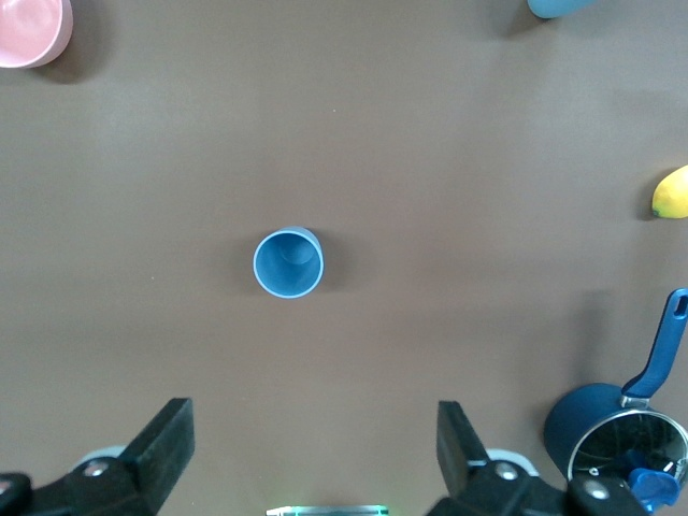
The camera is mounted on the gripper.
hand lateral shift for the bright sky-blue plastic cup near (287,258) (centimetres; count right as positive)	-6.6
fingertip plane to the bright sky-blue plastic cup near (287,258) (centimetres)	40.6
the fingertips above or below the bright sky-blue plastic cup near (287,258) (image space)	below
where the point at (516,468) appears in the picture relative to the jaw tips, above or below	below
